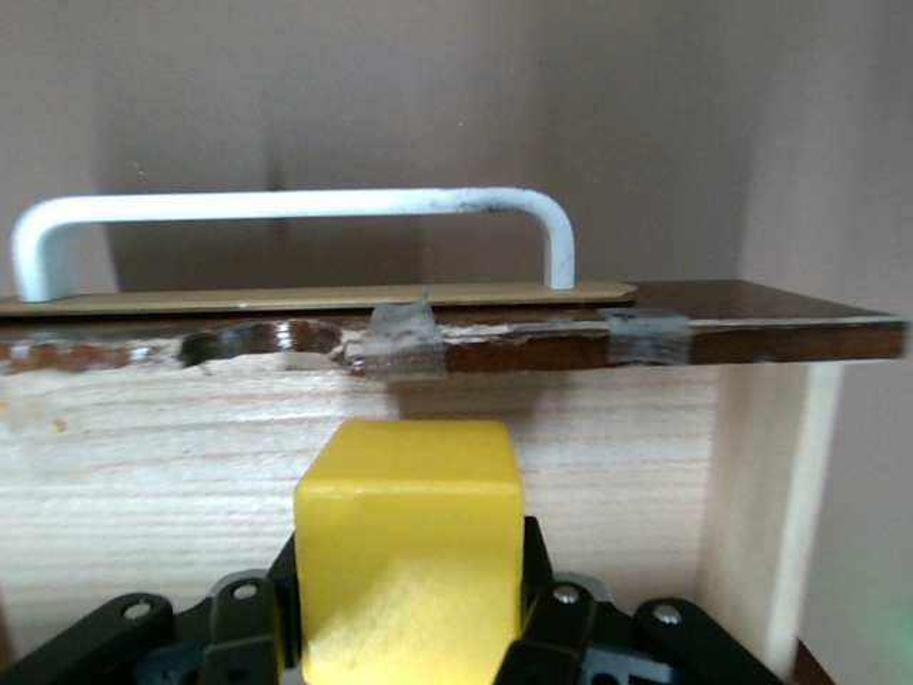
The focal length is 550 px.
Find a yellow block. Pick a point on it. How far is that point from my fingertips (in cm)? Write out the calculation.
Where the fingertips would meet: at (423, 545), depth ≈ 16.4 cm
Yellow block: at (410, 505), depth ≈ 12.1 cm
Ahead = object depth − fingertip depth = 12.1 − 16.4 = -4.3 cm
Right of the fingertips ≈ 0.0 cm
Down from the fingertips ≈ -2.4 cm
Distance = √(ahead² + right² + down²) = √((-4.3)² + 0.0² + (-2.4)²) = 4.9 cm
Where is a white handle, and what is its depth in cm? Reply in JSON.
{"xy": [43, 229], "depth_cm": 16.4}
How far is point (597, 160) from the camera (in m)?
0.300
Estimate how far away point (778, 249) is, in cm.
31.7
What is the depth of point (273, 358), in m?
0.144
